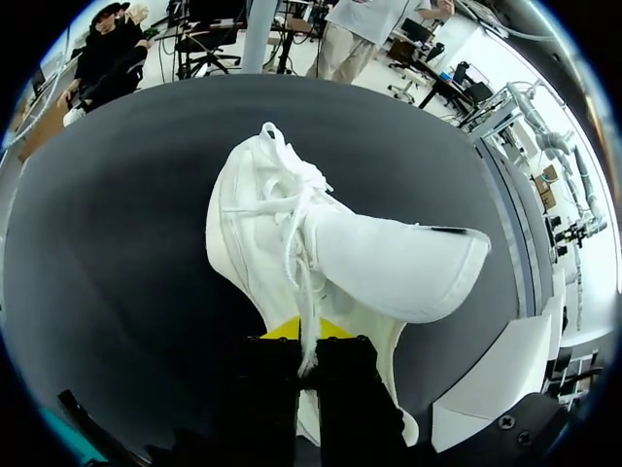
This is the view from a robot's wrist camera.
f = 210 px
What depth would a depth sensor at the camera report for the spot at [168, 169] (m)? Leave out the unit. Answer: 0.212
What depth would a depth sensor at the camera report for the spot at [153, 263] (m)? Leave out the unit. Answer: 0.176
What depth would a depth sensor at the camera report for the spot at [344, 157] (m)? Leave out the unit. Answer: 0.295
